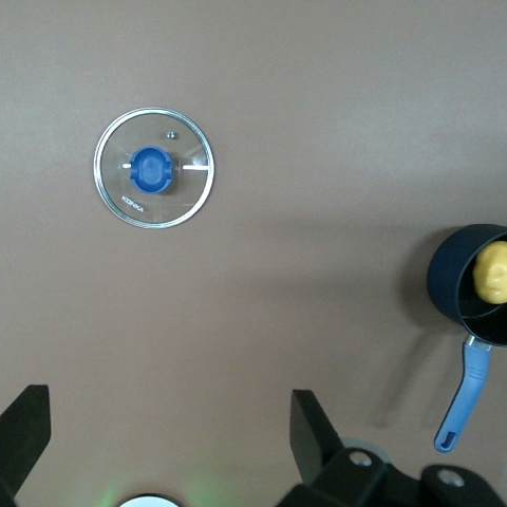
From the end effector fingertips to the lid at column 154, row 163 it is 420mm.
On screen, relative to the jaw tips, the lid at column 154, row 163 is higher.
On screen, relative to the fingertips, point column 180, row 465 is lower.
